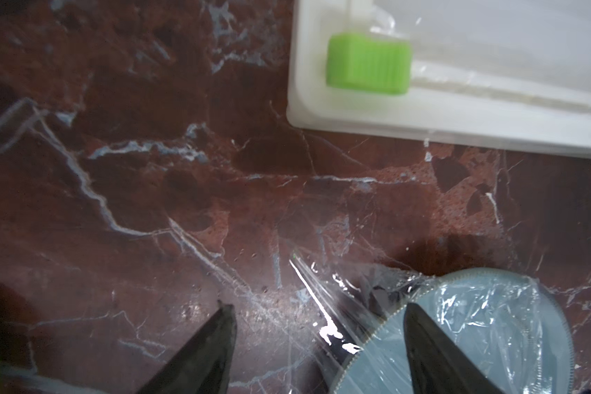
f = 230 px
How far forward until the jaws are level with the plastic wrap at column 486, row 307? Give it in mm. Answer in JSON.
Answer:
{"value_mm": 54}
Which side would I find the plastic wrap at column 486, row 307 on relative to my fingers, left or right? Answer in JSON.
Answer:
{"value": "right"}
